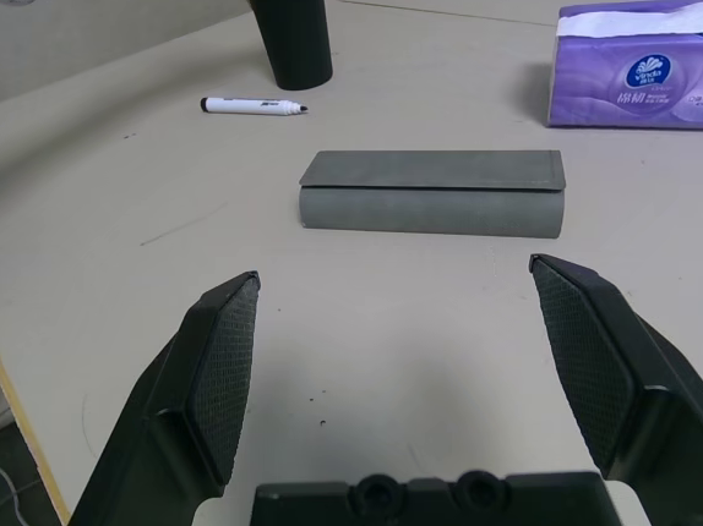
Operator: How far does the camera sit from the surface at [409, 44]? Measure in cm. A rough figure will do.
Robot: 54
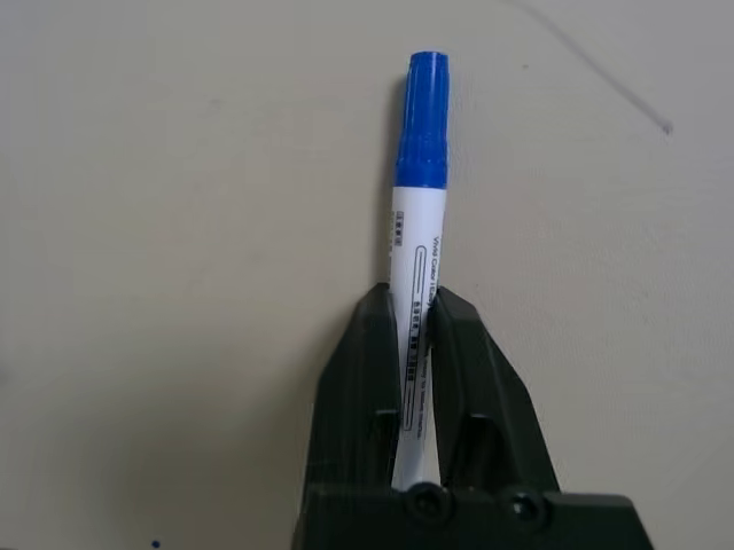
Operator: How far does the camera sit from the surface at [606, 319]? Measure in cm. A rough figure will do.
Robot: 13
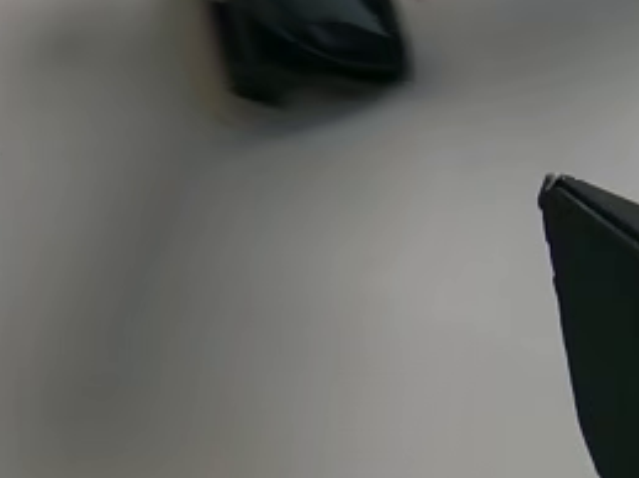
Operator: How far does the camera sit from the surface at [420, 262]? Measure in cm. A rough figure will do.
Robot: 21
